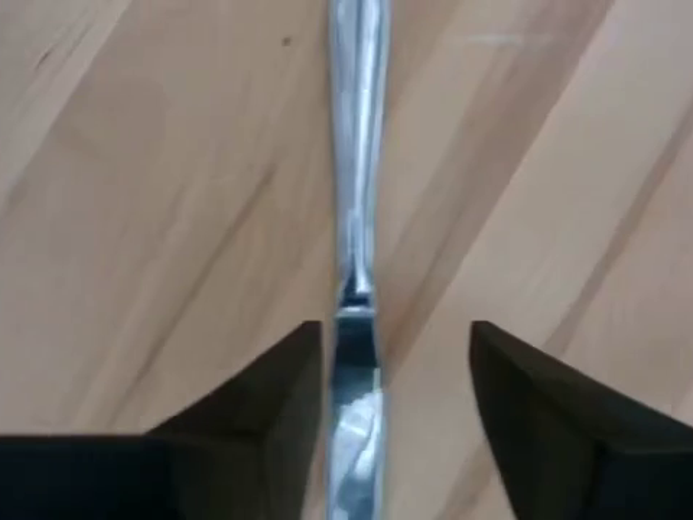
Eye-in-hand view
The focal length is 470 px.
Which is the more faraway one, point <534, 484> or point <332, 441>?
point <332, 441>

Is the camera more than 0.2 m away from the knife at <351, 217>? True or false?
false

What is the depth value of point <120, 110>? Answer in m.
0.147 m

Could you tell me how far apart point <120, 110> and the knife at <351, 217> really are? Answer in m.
0.081 m

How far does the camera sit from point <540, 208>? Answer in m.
0.155 m

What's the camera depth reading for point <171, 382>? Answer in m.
0.147 m

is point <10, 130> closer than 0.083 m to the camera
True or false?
false

